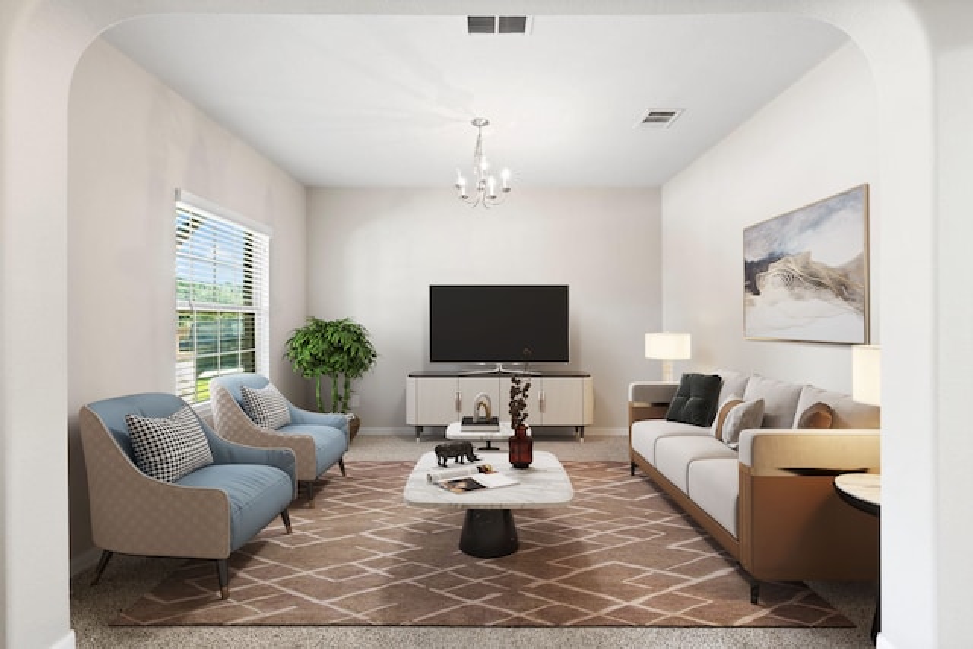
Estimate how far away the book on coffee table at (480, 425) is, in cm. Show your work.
Endpoints: (460, 424), (499, 424)
Physical span ≈ 30.3 cm
Span in the image = 499 - 460 = 39 px
Focal length ≈ 620 px
Depth = focal length · physical span / span in the image = 620 · 30.3 / 39 = 481.7 cm
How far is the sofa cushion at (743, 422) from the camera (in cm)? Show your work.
Endpoints: (722, 440), (764, 401)
Physical span ≈ 33.2 cm
Span in the image = √((764 - 722)² + (440 - 401)²) = 57 px
Depth = focal length · physical span / span in the image = 620 · 33.2 / 57 = 361.1 cm
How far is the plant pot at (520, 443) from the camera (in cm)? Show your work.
Endpoints: (522, 424), (522, 469)
Physical span ≈ 25.3 cm
Span in the image = 469 - 424 = 45 px
Depth = focal length · physical span / span in the image = 620 · 25.3 / 45 = 348.6 cm
